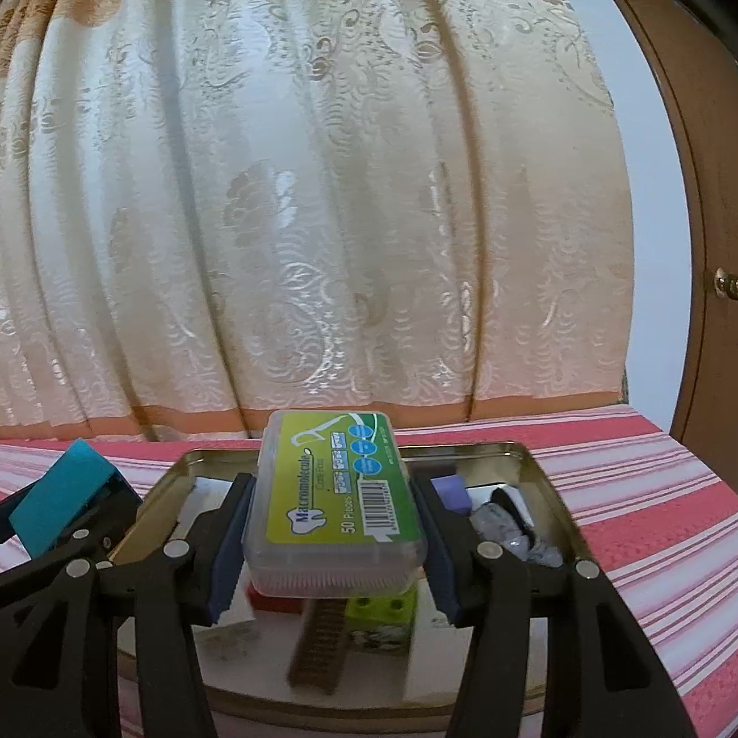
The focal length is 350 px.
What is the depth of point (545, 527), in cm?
19.5
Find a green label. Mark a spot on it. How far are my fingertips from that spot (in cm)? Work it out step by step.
Where the fingertips would meet: pixel (333, 486), depth ≈ 12.9 cm
Green label: pixel (340, 482), depth ≈ 10.7 cm
Ahead = object depth − fingertip depth = 10.7 − 12.9 = -2.2 cm
Right of the fingertips ≈ 0.2 cm
Down from the fingertips ≈ -0.7 cm
Total distance = √(ahead² + right² + down²) = √((-2.2)² + 0.2² + (-0.7)²) = 2.3 cm
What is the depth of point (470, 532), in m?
0.08
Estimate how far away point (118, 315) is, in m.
0.39
